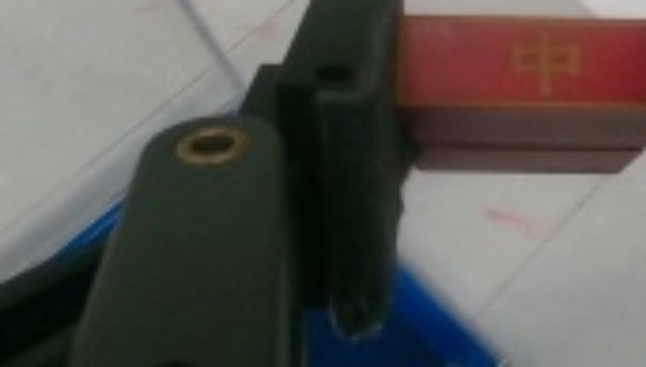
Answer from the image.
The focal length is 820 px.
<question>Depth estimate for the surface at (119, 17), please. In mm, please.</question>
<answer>Approximately 224 mm.</answer>
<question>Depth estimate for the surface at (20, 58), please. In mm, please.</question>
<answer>Approximately 223 mm.</answer>
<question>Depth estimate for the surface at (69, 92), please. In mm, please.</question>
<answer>Approximately 218 mm.</answer>
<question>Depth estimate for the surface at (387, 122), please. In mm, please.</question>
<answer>Approximately 90 mm.</answer>
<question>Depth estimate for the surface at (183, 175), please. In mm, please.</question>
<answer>Approximately 75 mm.</answer>
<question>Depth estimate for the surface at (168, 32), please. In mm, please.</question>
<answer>Approximately 222 mm.</answer>
